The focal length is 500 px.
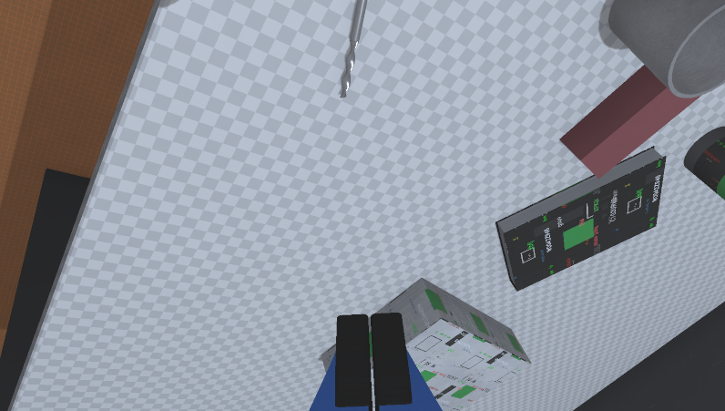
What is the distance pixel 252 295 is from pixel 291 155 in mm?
176

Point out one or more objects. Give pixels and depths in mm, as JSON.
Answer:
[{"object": "block", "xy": [623, 121], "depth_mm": 446}, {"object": "box", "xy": [452, 345], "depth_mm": 581}, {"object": "book", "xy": [582, 220], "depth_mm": 557}, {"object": "cup", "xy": [671, 26], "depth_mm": 344}]

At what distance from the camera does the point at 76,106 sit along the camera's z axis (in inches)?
43.23

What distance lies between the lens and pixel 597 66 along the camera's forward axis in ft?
1.433

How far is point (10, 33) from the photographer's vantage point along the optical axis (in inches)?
38.04

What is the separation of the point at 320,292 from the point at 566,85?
314 mm

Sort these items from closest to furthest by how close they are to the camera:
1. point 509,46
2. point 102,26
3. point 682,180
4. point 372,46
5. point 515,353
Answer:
point 372,46, point 509,46, point 682,180, point 515,353, point 102,26

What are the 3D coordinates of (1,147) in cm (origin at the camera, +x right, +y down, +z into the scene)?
(-80.4, -13.0, 110.9)

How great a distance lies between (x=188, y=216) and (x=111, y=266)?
3.30 inches

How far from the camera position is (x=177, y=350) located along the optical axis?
533 mm

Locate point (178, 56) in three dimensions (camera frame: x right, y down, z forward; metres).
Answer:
(-0.120, -0.097, 0.325)

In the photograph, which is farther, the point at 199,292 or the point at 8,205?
the point at 8,205

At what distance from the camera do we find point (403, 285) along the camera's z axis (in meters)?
0.574

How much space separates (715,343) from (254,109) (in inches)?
36.82

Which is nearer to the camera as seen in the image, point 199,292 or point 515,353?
point 199,292

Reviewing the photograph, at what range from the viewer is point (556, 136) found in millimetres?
481

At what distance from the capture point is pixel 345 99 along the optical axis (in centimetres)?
38.5

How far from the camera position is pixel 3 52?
38.76 inches
